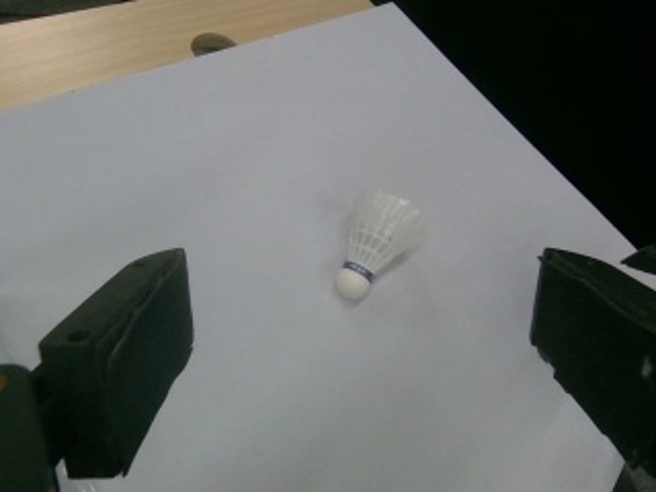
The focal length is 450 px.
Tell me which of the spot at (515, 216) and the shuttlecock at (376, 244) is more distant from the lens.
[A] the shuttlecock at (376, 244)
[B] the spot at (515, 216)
B
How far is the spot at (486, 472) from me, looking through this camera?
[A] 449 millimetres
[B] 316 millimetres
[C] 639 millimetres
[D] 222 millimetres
B
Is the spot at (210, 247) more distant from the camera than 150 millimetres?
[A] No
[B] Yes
B
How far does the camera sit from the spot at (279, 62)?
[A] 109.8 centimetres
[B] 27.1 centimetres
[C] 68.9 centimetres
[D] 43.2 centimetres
D
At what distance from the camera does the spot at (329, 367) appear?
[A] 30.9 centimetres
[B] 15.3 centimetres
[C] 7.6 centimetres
A
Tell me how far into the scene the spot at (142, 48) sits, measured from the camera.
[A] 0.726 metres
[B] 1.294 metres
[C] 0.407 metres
C
